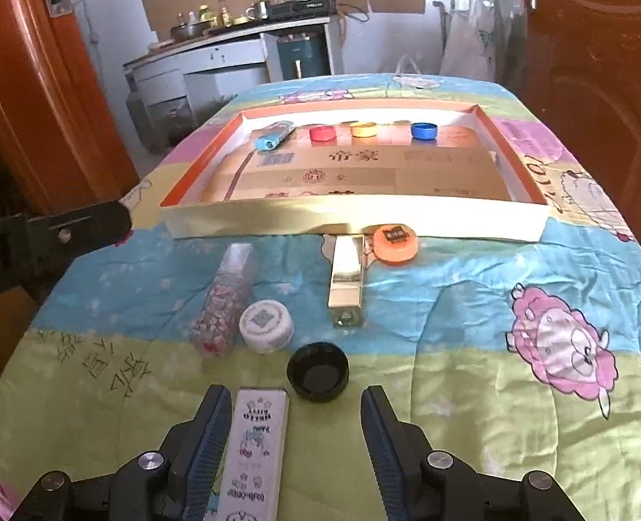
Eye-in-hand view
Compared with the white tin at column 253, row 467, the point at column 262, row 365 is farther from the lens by 5.1 centimeters.
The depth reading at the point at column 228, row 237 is 26.8 centimeters.
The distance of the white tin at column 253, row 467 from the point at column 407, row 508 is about 9.0 centimeters.
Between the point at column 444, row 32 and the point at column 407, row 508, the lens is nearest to the point at column 407, row 508.
